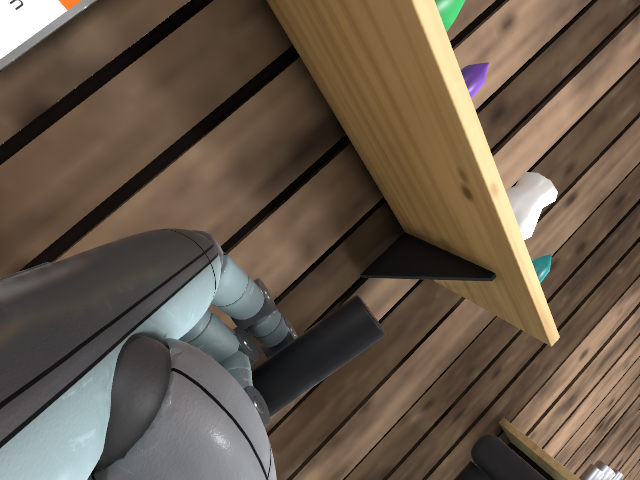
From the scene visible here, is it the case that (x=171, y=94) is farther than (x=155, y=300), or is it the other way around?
(x=171, y=94)

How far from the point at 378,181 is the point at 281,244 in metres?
0.18

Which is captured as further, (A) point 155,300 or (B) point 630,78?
(B) point 630,78

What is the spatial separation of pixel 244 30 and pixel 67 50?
0.19 metres

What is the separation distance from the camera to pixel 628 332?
125.9 cm

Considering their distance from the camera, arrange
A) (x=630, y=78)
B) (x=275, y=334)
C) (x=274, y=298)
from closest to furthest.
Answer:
(x=275, y=334), (x=274, y=298), (x=630, y=78)

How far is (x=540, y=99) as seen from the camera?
0.75 meters

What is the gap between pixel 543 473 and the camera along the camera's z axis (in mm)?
1024

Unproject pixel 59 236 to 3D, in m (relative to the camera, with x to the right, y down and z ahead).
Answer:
(-0.300, -0.004, 0.458)

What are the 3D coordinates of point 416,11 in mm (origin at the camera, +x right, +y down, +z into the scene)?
(74, -176, 305)

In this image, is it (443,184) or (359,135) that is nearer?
(443,184)

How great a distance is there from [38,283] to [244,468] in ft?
0.19

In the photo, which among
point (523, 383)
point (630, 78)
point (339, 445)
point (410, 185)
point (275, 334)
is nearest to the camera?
point (275, 334)

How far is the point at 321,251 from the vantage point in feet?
2.06

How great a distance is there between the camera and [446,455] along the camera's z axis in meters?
0.99

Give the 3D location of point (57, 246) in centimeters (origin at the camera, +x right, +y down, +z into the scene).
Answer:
(-30.9, 0.8, 46.7)

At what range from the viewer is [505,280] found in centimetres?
52.2

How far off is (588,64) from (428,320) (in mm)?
594

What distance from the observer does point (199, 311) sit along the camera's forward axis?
117 mm

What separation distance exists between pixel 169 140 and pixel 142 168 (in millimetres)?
46

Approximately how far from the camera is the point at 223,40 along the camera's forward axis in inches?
18.62

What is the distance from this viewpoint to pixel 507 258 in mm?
475

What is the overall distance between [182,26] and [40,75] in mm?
156
